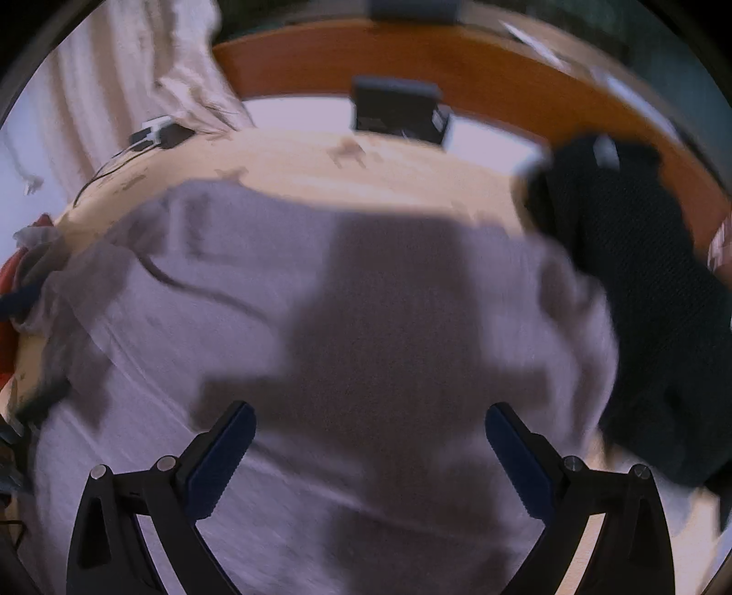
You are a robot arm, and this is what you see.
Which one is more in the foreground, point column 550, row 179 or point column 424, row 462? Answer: Point column 424, row 462
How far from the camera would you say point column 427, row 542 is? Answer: 100 millimeters
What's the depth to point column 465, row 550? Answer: 97 millimeters
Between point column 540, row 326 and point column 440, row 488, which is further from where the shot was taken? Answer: Point column 540, row 326
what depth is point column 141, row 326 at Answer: 138 millimeters
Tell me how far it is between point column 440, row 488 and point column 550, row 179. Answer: 265 millimeters
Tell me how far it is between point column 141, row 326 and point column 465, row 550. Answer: 225 millimeters
